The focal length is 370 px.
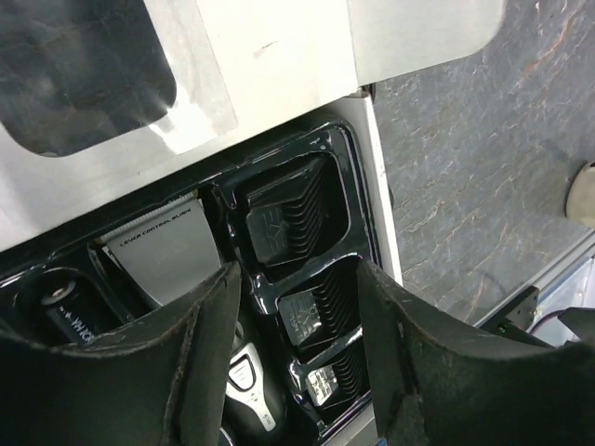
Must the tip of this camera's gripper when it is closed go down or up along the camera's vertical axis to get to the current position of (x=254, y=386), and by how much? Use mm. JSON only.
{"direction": "down", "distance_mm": 65}

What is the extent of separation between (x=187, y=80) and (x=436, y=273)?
0.986ft

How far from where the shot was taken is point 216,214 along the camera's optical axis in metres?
0.153

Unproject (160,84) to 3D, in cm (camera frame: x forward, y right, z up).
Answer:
(10.8, -4.2, 4.2)

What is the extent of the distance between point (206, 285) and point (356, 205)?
9.1 cm

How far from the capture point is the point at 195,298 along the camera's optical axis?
10.1 centimetres

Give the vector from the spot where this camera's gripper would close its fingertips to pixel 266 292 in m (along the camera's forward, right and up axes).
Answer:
(0.021, -0.015, -0.013)

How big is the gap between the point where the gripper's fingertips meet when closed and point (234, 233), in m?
0.032

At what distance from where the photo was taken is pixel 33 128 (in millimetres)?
94

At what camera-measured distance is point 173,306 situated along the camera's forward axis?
96mm

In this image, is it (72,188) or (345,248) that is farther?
(345,248)

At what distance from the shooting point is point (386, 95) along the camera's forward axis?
0.241 meters

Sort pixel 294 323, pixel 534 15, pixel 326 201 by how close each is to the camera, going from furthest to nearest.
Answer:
pixel 534 15 > pixel 294 323 > pixel 326 201

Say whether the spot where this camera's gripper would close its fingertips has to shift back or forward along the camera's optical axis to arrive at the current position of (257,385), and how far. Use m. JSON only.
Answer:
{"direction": "forward", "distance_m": 0.038}

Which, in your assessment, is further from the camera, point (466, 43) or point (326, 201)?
point (326, 201)

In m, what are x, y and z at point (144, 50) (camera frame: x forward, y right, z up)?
(0.102, -0.045, 0.049)

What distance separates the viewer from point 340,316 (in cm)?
20.7

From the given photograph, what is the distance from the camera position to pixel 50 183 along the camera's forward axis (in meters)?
0.100

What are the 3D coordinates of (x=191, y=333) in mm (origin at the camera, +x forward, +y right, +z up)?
(81, -25, -24)

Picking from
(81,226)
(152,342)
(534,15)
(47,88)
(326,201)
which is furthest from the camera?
(534,15)

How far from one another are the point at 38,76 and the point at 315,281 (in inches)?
5.41

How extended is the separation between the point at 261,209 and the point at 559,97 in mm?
380

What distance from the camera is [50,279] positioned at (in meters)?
0.118

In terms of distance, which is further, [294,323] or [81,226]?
[294,323]

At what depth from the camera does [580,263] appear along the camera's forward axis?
0.583 m

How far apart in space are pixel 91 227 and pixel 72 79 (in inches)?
1.87

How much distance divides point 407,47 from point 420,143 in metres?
0.161
